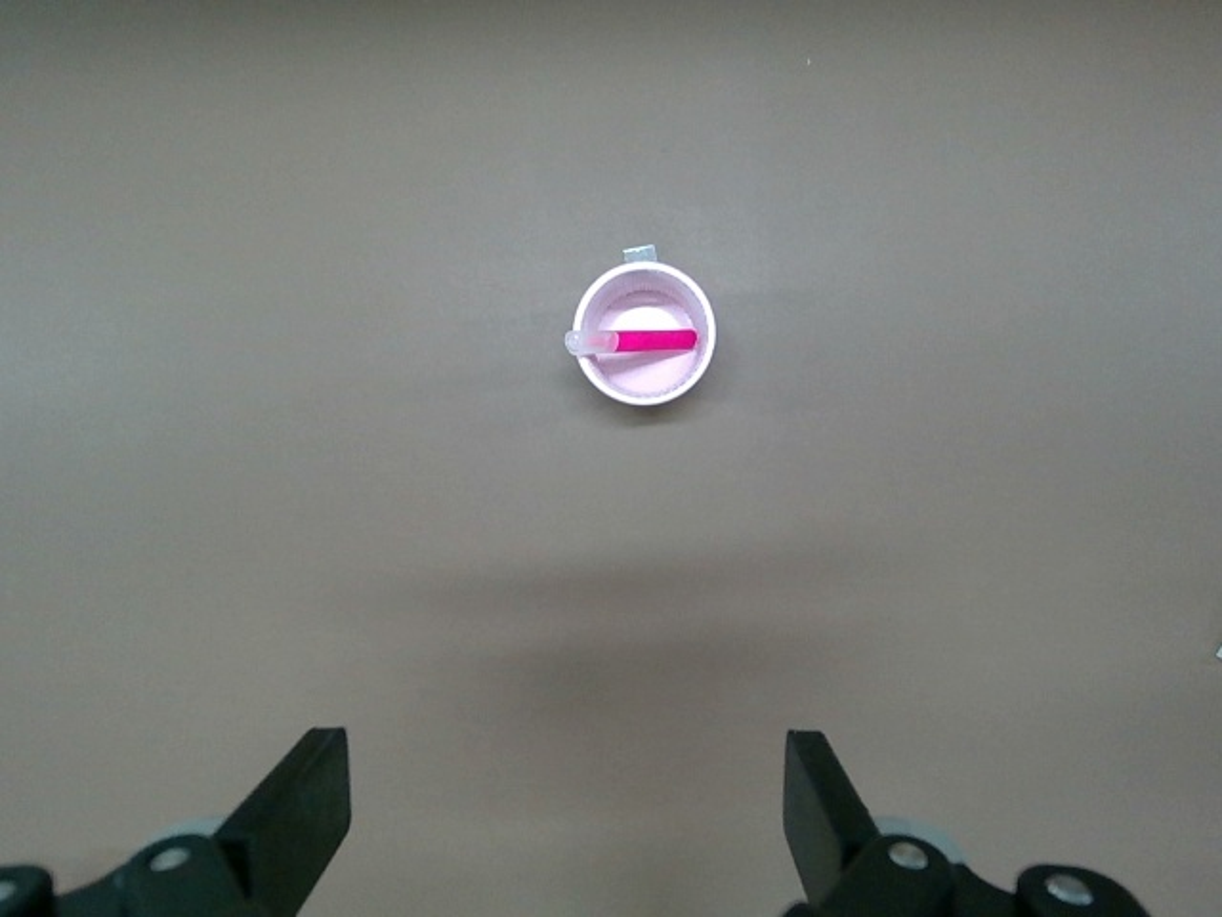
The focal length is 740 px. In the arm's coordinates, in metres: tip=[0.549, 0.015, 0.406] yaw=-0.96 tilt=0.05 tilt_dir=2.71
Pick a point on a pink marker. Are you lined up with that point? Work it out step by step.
Pink marker: at (583, 342)
Where the gripper would land: (628, 486)
Error right in the picture ≈ -0.026 m
Error up in the picture ≈ 0.106 m
Picture right, in the arm's axes = (cos(yaw), sin(yaw)) = (cos(-0.96), sin(-0.96)) = (0.574, -0.819)
Picture up, in the arm's axes = (-sin(yaw), cos(yaw)) = (0.819, 0.574)
Move = error right * picture right + error up * picture up = -0.026 * (0.574, -0.819) + 0.106 * (0.819, 0.574) = (0.072, 0.082) m
Target = tip + move = (0.549, 0.015) + (0.072, 0.082) = (0.621, 0.097) m
Distance to move = sqrt(0.072^2 + 0.082^2) = 0.109 m
Lined up (within 0.02 m)? 0.109 >= 0.02, so no
